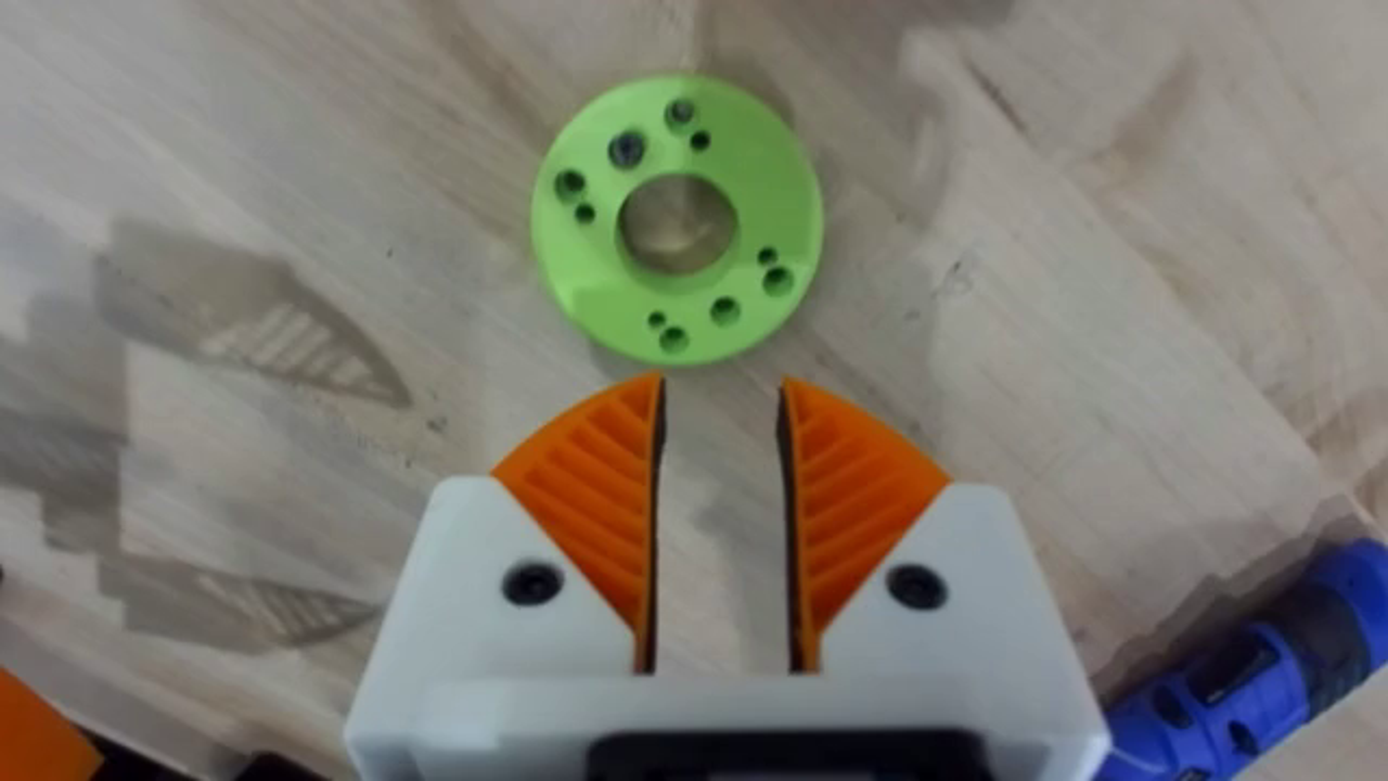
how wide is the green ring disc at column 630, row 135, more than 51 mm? Yes
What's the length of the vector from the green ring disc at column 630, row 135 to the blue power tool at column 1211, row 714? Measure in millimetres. Roughly 315 mm
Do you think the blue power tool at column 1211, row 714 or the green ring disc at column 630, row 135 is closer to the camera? The green ring disc
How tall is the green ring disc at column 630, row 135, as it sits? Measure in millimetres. Roughly 20 mm
